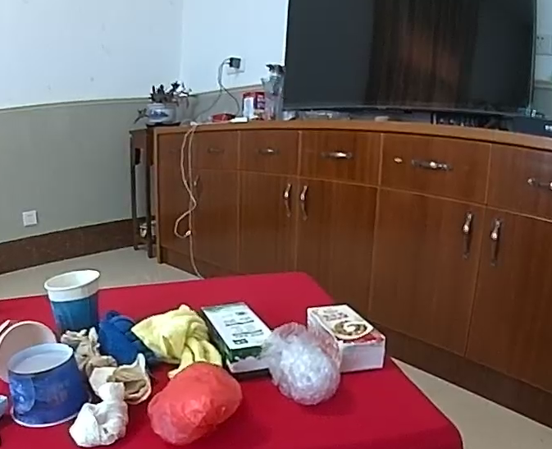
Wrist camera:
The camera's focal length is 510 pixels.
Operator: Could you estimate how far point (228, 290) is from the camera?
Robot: Approximately 31.2 inches.
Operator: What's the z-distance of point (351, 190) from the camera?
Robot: 65.4 inches, roughly.
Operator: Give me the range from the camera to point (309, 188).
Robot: Around 71.6 inches.
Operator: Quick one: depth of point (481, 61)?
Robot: Roughly 60.8 inches.
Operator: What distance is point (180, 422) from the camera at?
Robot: The camera is 13.9 inches from point (180, 422).
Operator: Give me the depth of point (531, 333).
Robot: Approximately 46.9 inches.
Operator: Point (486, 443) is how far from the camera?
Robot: Roughly 42.9 inches from the viewpoint.
